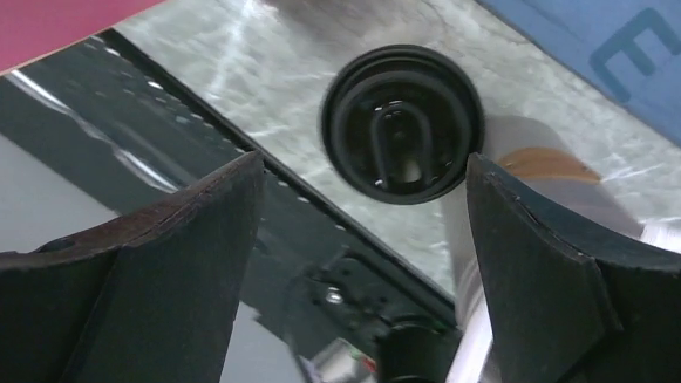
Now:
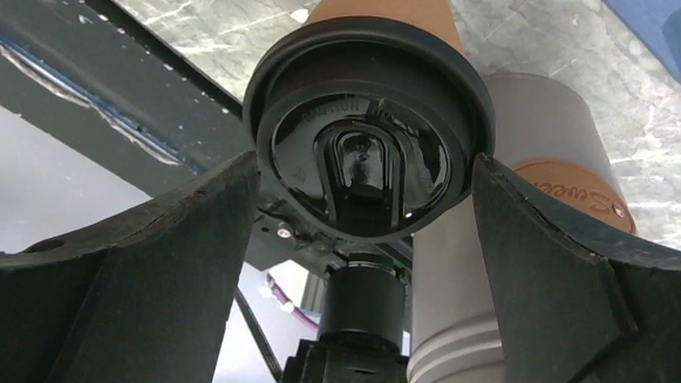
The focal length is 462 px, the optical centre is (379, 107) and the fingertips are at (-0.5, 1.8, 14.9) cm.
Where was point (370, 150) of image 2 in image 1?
[406, 126]
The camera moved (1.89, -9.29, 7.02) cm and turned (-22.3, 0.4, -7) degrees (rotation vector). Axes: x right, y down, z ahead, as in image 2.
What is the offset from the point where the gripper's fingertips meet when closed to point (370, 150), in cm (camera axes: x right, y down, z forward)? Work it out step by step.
Same point in image 1: (406, 126)
Lens distortion: small
Without the rotation = (406, 126) rotated by (22.3, -0.4, 7) degrees = (413, -57)
Disparity in y = -57 - 150 = -207 px
Pixels from centre = -57 - 107 = -164 px
Depth = (focal length * move down - pixels from centre * move ahead) / disparity = (462 * (-9.29) - (-164) * 7.02) / (-207) = (-4291.98 - (-1151.28)) / (-207) = -3140.7 / (-207) = 15.2 cm
Right of the camera = (x - centre x) * depth / focal length = (370 - 379) * 15.2 / 462 = -0.3 cm
Down from the camera = (y - centre y) * depth / focal length = (150 - 107) * 15.2 / 462 = 1.4 cm
From the fingertips = (right, down, depth) - fingertips = (-0.3, 1.4, 15.2) - (-0.5, 1.8, 14.9) = (0.2, -0.4, 0.3) cm
Would closing now pinch that exact spot? maybe
